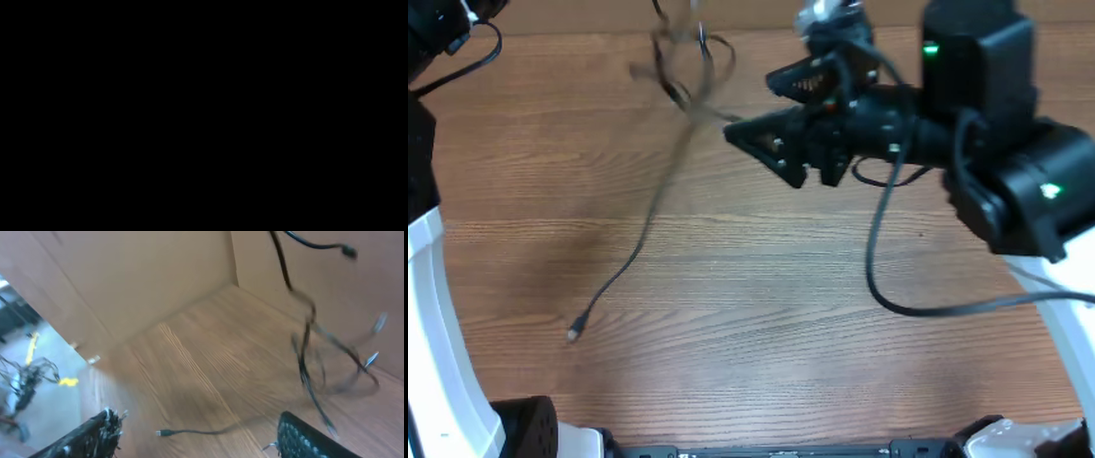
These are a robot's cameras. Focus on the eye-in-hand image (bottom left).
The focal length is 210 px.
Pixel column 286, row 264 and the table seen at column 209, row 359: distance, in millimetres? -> about 392 mm
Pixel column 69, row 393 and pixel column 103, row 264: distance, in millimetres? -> about 1872 mm
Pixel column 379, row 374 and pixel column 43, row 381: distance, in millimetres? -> about 2916 mm
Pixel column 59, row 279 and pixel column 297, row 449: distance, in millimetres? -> about 833 mm
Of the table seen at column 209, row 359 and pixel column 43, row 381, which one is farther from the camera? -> pixel column 43, row 381
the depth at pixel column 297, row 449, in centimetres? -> about 7.8 cm
